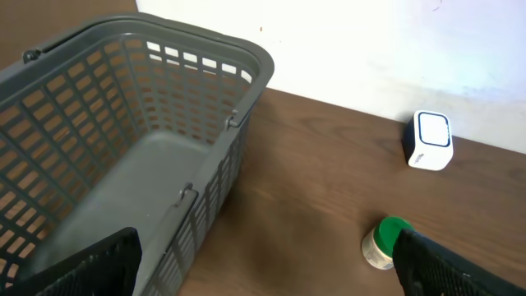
<question>Say how far the tool tip is from the bottle @ (379, 242). Use centimeters.</question>
<answer>Distance is 41.4 centimetres.</answer>
